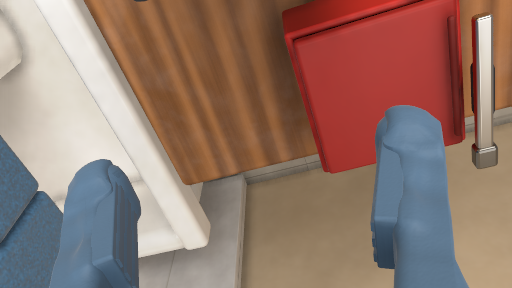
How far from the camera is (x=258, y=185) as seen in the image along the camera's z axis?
172.3cm

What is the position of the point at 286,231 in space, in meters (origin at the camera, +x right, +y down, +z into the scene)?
(0.109, 0.312, 1.460)

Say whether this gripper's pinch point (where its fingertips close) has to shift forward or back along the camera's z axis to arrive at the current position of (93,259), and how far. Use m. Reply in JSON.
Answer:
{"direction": "back", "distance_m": 0.031}

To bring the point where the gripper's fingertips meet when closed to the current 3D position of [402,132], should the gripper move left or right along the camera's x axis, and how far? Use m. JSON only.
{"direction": "right", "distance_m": 0.038}

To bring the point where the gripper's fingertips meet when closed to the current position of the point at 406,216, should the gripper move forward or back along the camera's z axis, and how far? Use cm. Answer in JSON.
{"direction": "back", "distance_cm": 4.1}

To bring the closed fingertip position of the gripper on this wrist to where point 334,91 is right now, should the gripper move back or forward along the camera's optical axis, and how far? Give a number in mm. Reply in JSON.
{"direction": "forward", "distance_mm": 383}

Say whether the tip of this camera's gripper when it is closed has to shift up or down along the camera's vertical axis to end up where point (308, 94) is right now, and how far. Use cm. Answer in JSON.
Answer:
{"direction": "up", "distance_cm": 6.7}

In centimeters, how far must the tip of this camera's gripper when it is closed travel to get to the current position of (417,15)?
40.4

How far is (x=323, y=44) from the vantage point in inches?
18.60

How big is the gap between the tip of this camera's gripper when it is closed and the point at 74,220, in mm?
51

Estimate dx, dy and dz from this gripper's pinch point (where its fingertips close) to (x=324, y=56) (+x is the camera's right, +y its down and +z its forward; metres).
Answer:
(0.082, -0.108, 0.358)

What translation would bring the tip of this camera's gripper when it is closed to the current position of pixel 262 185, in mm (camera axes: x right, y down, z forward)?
(29, 168, 1591)

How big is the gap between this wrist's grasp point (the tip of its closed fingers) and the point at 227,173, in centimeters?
61.2

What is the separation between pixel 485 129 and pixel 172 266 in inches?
46.23

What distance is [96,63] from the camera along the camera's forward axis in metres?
0.896

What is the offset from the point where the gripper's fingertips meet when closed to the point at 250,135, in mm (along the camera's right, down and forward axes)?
(-8, -20, 561)

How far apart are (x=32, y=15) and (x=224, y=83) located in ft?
2.743

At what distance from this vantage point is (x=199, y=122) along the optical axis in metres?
0.672

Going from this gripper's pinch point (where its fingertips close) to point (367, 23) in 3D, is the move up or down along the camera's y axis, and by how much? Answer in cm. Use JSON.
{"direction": "up", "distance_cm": 14.1}

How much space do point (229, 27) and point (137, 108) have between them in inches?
19.14
